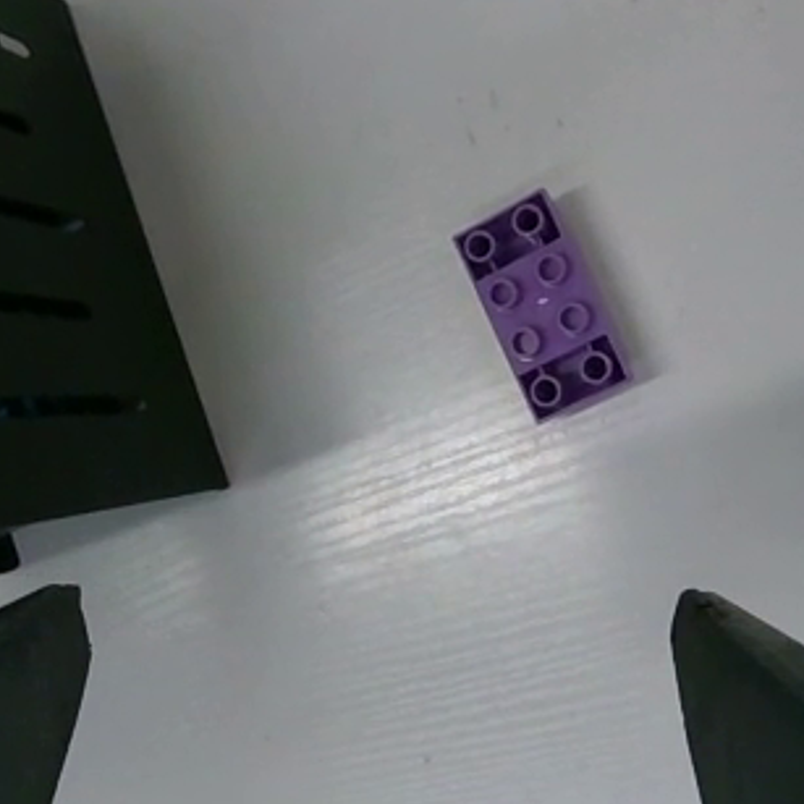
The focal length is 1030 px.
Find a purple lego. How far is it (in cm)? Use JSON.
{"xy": [535, 286], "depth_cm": 30.7}
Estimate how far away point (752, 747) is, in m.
0.12
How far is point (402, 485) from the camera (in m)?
0.35
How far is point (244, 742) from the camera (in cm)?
37.4
